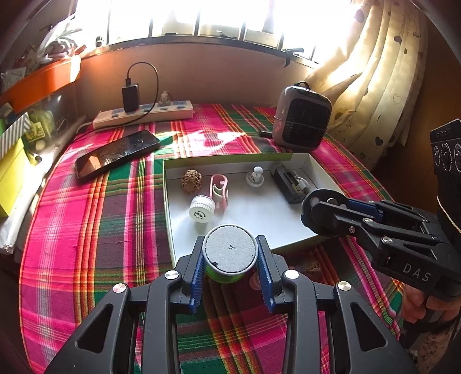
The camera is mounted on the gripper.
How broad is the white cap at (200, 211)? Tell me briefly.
Looks like 2.6 cm.
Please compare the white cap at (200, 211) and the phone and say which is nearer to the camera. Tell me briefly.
It looks like the white cap is nearer.
